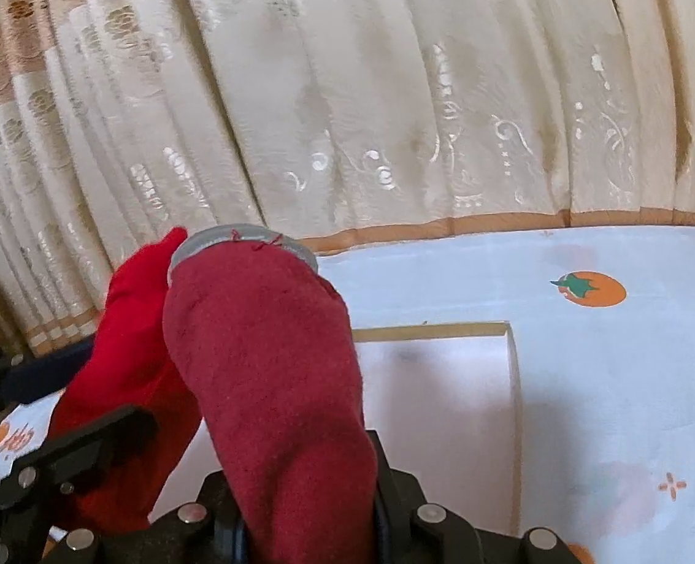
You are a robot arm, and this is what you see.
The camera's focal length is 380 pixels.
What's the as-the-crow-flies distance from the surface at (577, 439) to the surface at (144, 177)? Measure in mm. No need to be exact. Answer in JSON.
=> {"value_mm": 790}
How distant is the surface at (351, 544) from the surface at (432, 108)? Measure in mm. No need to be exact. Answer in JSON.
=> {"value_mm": 555}
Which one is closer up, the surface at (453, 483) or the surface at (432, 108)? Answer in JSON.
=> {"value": "surface at (453, 483)"}
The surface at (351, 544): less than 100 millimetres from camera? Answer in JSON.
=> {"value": true}
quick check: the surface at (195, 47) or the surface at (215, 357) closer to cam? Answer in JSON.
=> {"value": "surface at (215, 357)"}
